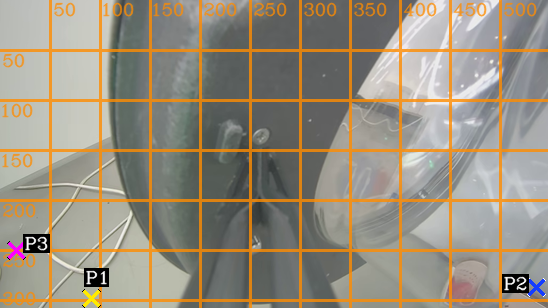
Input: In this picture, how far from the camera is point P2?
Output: 47.5 centimetres or so.
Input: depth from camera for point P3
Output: Roughly 59.2 centimetres.
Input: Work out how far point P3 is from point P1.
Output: Roughly 25.1 centimetres.
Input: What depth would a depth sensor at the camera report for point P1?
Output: Looks like 52.9 centimetres.
